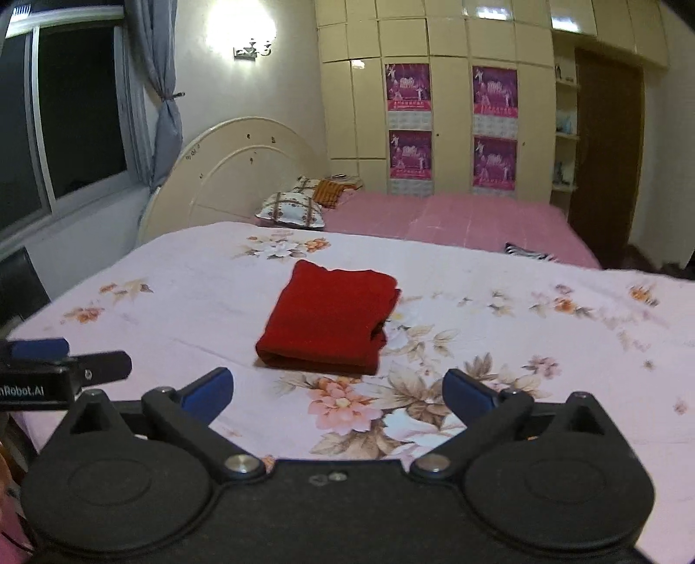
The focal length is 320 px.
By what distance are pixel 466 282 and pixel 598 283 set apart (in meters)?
0.344

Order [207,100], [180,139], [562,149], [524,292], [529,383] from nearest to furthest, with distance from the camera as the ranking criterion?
[529,383]
[524,292]
[180,139]
[207,100]
[562,149]

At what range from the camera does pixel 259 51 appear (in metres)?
1.642

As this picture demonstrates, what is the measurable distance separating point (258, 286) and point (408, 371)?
38.1 centimetres

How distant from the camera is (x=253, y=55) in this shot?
169.4 centimetres

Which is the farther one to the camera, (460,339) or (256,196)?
(256,196)

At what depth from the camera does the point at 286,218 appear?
1.760 m

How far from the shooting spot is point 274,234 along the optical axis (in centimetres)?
93.5

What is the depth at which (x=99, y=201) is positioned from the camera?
1.122m

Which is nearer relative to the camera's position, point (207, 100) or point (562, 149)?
point (207, 100)

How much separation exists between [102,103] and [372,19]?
91.95 inches

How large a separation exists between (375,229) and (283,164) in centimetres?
96.8

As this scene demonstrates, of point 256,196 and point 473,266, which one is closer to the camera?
point 473,266

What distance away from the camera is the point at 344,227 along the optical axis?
1835 millimetres

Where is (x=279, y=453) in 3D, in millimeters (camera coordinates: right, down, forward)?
(-69, 179, 333)

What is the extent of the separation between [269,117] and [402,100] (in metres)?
1.203

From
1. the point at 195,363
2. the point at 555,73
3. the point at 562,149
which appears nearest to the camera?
the point at 195,363

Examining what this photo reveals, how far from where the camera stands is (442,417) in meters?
0.362

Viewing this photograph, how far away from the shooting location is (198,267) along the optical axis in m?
0.773

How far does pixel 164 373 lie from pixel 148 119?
1.417m

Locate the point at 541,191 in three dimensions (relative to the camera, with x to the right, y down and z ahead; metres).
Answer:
(1.817, -0.937, 2.384)

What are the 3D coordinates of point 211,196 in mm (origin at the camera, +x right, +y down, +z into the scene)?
(-715, -558, 1645)

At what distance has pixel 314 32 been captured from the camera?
2.236 meters
